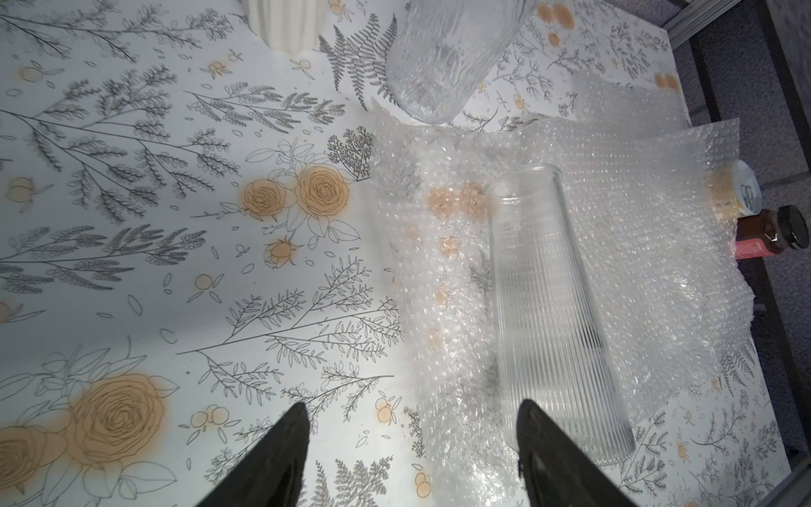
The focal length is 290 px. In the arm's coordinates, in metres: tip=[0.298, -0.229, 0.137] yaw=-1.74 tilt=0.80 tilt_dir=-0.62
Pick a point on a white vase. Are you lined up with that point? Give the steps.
White vase: at (288, 22)
Where the gripper would land, going straight down: (339, 366)
Offset right in the picture ≈ -0.054 m
Offset up in the picture ≈ 0.227 m
Picture right, in the arm's axes = (cos(yaw), sin(yaw)) = (cos(-1.74), sin(-1.74)) = (-0.168, -0.986)
Picture up, in the arm's axes = (-sin(yaw), cos(yaw)) = (0.986, -0.168)
Move = offset right × picture right + offset up × picture up = -0.054 × (-0.168, -0.986) + 0.227 × (0.986, -0.168) = (0.233, 0.015) m
Goal = tip + move = (0.298, -0.229) + (0.233, 0.015) = (0.531, -0.214) m
Length of the move = √(0.233² + 0.015²) = 0.233 m
Lined up (within 0.02 m)? 0.233 ≥ 0.02, so no
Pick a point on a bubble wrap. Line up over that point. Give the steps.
Bubble wrap: at (668, 286)
Where the gripper would land, going straight down: (339, 366)
Offset right in the picture ≈ 0.386 m
Offset up in the picture ≈ 0.068 m
Picture right, in the arm's axes = (cos(yaw), sin(yaw)) = (cos(-1.74), sin(-1.74)) = (-0.168, -0.986)
Picture up, in the arm's axes = (-sin(yaw), cos(yaw)) = (0.986, -0.168)
Move = offset right × picture right + offset up × picture up = 0.386 × (-0.168, -0.986) + 0.068 × (0.986, -0.168) = (0.002, -0.392) m
Goal = tip + move = (0.298, -0.229) + (0.002, -0.392) = (0.300, -0.621) m
Length of the move = √(0.002² + (-0.392)²) = 0.392 m
Lined up before the move (within 0.02 m)? 0.392 ≥ 0.02, so no
